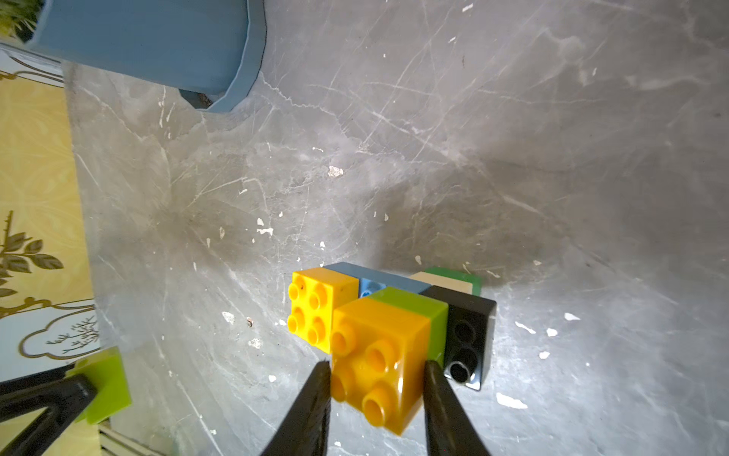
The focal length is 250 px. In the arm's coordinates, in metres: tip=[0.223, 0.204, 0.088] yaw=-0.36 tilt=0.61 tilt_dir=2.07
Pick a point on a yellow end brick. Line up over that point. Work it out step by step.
Yellow end brick: pixel (378, 347)
Spot straight below the gripper: (375, 374)
Error right in the picture: about 0.010 m
Error up in the picture: about 0.020 m
Picture right, in the arm's axes = (cos(yaw), sin(yaw)) = (cos(-0.36), sin(-0.36)) = (0.936, -0.352)
Picture up, in the arm's axes = (-sin(yaw), cos(yaw)) = (0.352, 0.936)
Move = error right * picture right + error up * picture up = 0.010 * (0.936, -0.352) + 0.020 * (0.352, 0.936) = (0.016, 0.015) m
New position = tip + move = (0.223, 0.204) + (0.016, 0.015) = (0.239, 0.219) m
Length of the move = sqrt(0.016^2 + 0.015^2) = 0.022 m
Already lined up (within 0.02 m)? 0.022 >= 0.02, so no
